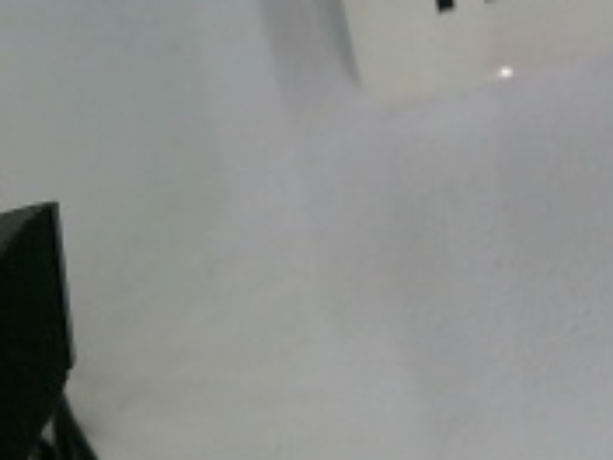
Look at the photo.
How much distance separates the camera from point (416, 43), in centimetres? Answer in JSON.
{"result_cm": 22.0}
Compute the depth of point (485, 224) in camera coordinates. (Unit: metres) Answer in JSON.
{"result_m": 0.270}
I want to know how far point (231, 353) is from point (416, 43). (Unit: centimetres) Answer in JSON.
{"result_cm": 13.3}
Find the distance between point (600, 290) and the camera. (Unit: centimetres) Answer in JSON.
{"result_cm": 27.9}
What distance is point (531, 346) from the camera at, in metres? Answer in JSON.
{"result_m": 0.286}
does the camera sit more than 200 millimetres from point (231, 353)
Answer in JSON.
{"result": true}
